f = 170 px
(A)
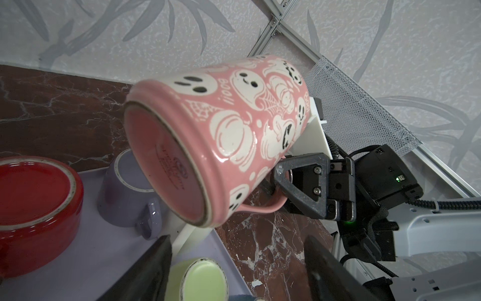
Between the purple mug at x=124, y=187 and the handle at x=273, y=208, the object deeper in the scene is the purple mug.
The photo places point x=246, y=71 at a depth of 106 millimetres.
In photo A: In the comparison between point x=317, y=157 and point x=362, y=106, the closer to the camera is point x=317, y=157.
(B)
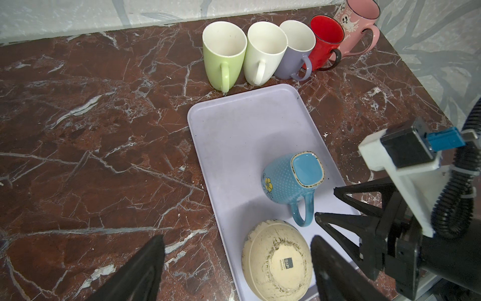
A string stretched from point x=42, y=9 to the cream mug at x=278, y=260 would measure 639 millimetres.
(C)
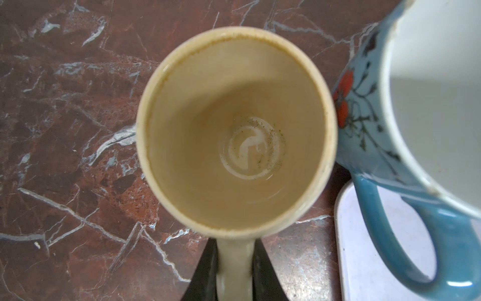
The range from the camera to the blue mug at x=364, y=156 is 69 millimetres.
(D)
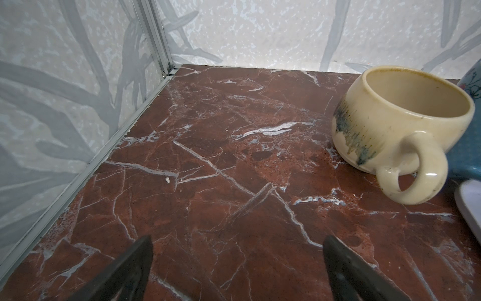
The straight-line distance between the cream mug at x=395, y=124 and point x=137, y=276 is 205 millimetres.
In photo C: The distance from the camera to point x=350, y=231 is 143 millimetres.
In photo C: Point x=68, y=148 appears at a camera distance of 184 millimetres.
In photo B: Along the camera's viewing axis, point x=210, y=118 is 364 millimetres out.
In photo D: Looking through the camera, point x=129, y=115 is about 360 millimetres away.
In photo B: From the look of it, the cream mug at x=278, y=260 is 215 millimetres from the camera.
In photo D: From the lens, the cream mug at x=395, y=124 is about 141 millimetres away.
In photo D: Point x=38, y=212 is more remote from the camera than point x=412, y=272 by 83 millimetres.
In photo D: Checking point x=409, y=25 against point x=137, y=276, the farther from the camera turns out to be point x=409, y=25.
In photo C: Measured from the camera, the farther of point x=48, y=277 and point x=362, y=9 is point x=48, y=277.
